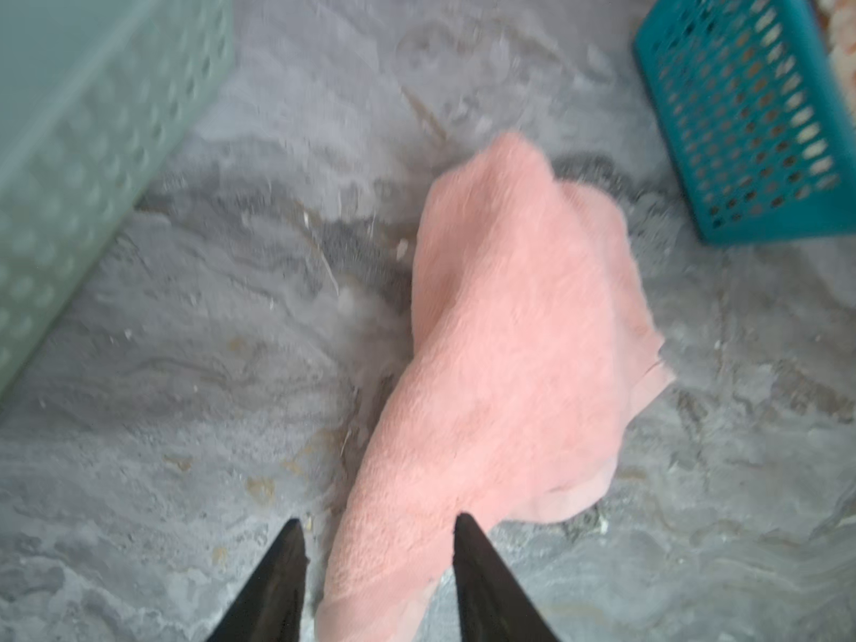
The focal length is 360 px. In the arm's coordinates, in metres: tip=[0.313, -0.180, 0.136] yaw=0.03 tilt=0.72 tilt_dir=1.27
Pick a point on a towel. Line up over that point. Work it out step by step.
Towel: pixel (529, 377)
Spot straight below the gripper: (320, 472)
Error right in the picture ≈ 0.091 m
Error up in the picture ≈ 0.045 m
Picture right, in the arm's axes = (cos(yaw), sin(yaw)) = (cos(0.03), sin(0.03)) = (1.000, 0.030)
Picture up, in the arm's axes = (-sin(yaw), cos(yaw)) = (-0.030, 1.000)
Move = error right × picture right + error up × picture up = 0.091 × (1.000, 0.030) + 0.045 × (-0.030, 1.000) = (0.090, 0.048) m
New position = tip + move = (0.313, -0.180) + (0.090, 0.048) = (0.403, -0.132) m
Distance to move = √(0.090² + 0.048²) = 0.102 m
Lined up already (within 0.02 m)? 0.102 ≥ 0.02, so no
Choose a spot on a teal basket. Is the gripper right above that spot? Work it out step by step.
Teal basket: pixel (779, 177)
Spot straight below the gripper: (320, 472)
Error right in the picture ≈ 0.301 m
Error up in the picture ≈ 0.177 m
Picture right, in the arm's axes = (cos(yaw), sin(yaw)) = (cos(0.03), sin(0.03)) = (1.000, 0.030)
Picture up, in the arm's axes = (-sin(yaw), cos(yaw)) = (-0.030, 1.000)
Move = error right × picture right + error up × picture up = 0.301 × (1.000, 0.030) + 0.177 × (-0.030, 1.000) = (0.296, 0.186) m
New position = tip + move = (0.313, -0.180) + (0.296, 0.186) = (0.609, 0.006) m
Distance to move = √(0.296² + 0.186²) = 0.350 m
Lined up (within 0.02 m)? 0.350 ≥ 0.02, so no
